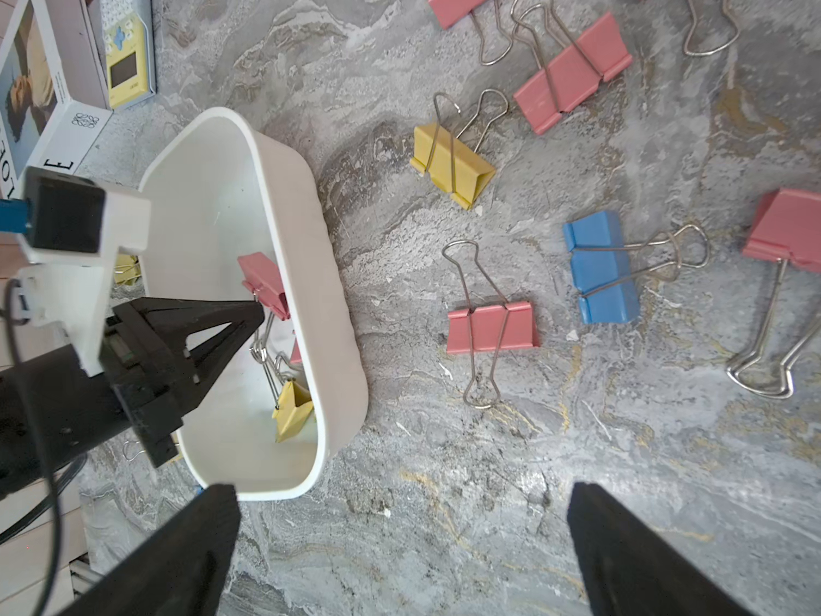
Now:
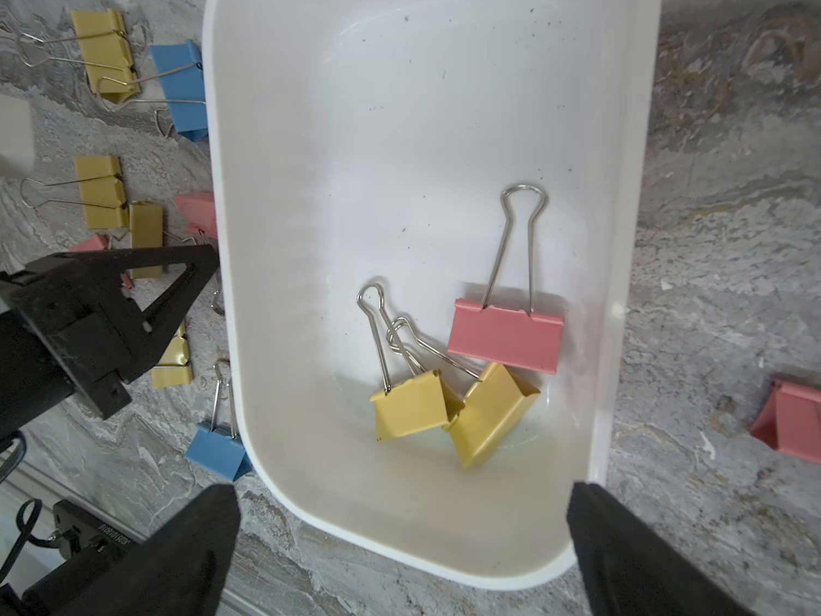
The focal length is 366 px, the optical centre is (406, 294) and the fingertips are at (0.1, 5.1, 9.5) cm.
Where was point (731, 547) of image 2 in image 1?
[487, 440]
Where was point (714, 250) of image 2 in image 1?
[400, 250]
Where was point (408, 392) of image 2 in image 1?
[283, 401]
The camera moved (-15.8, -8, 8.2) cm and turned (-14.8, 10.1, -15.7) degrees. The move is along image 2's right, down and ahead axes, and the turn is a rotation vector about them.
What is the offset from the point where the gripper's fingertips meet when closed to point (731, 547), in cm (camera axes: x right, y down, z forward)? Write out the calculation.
Same point in image 1: (487, 440)
Lens distortion: small
With the camera's turn undone = (487, 440) rotated by (14.8, -10.1, 15.7) degrees = (392, 345)
Parallax in x = 392 - 731 = -339 px
Pixels from centre = 392 - 406 = -14 px
Depth = (focal length * move right - pixels from centre * move ahead) / parallax = (366 * (-15.8) - (-14) * 8.2) / (-339) = (-5782.8 - (-114.8)) / (-339) = -5668 / (-339) = 16.7 cm
Right of the camera ≈ 14.9 cm
Down from the camera ≈ 10.8 cm
Offset = (right, down, depth) - fingertips = (14.9, 10.8, 16.7) - (0.1, 5.1, 9.5) = (14.8, 5.7, 7.2) cm
If I closed now, would that point be between the fingertips? no
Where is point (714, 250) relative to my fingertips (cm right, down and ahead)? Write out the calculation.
Same point in image 1: (400, 250)
Lens distortion: small
With the camera's turn undone = (400, 250) rotated by (14.8, -10.1, 15.7) degrees = (359, 139)
Parallax in x = 359 - 714 = -355 px
Pixels from centre = 359 - 406 = -47 px
Depth = (focal length * move right - pixels from centre * move ahead) / parallax = (366 * (-15.8) - (-47) * 8.2) / (-355) = (-5782.8 - (-385.4)) / (-355) = -5397.4 / (-355) = 15.2 cm
Right of the camera ≈ 12.9 cm
Down from the camera ≈ -1.7 cm
Offset = (right, down, depth) - fingertips = (12.9, -1.7, 15.2) - (0.1, 5.1, 9.5) = (12.8, -6.8, 5.7) cm
If I closed now, would that point be between the fingertips? no
